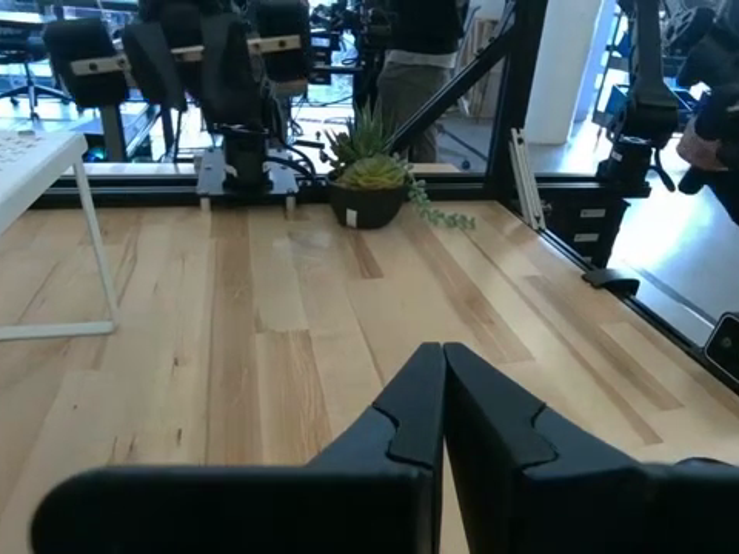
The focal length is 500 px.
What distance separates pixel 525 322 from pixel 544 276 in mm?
110

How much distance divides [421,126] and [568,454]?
2.217ft

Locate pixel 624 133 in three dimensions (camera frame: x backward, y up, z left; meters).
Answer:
(-0.786, 0.234, -0.415)

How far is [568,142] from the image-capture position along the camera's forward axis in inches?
162.26

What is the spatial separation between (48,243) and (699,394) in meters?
0.651

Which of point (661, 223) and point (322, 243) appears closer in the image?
point (322, 243)

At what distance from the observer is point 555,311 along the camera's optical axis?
48.6 centimetres

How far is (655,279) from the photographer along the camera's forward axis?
7.793ft

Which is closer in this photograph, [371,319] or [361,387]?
[361,387]

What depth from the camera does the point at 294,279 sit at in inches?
20.38

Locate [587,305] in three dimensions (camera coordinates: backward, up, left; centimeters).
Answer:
(-49.9, -2.9, -22.4)

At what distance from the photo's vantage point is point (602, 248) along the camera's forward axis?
846 mm

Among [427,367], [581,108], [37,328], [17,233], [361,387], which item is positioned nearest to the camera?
[427,367]

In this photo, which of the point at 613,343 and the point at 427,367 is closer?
the point at 427,367

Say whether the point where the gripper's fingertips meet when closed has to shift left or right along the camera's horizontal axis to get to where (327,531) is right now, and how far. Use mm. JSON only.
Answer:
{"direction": "left", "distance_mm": 20}

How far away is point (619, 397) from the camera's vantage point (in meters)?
0.377

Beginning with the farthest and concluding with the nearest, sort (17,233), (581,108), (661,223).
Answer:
1. (581,108)
2. (661,223)
3. (17,233)

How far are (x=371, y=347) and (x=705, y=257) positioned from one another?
2831mm

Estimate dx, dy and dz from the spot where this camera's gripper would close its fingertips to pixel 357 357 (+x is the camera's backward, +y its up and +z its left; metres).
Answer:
(-0.299, -0.046, 0.025)

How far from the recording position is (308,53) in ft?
1.401

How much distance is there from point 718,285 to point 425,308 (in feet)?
8.085

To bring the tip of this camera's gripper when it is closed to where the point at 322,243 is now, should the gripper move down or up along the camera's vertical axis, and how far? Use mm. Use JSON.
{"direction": "up", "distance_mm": 59}

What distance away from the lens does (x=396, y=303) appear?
0.484m

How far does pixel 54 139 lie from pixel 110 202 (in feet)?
1.111

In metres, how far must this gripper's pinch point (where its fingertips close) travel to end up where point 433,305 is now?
0.379

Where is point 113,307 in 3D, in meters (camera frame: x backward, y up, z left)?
(-0.422, -0.025, 0.210)

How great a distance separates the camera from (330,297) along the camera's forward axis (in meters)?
0.490
